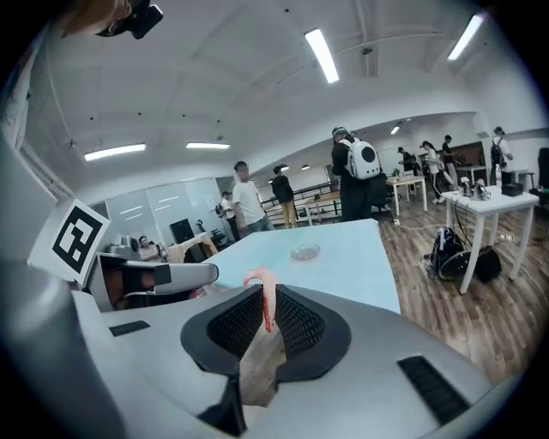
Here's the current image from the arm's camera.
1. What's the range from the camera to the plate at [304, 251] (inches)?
26.7in
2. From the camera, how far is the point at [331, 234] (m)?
0.798m
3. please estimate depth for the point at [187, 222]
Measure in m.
2.518m
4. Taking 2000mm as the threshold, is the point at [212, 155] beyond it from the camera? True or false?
true
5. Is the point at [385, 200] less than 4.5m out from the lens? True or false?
true
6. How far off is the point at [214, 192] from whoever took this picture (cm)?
384.9cm
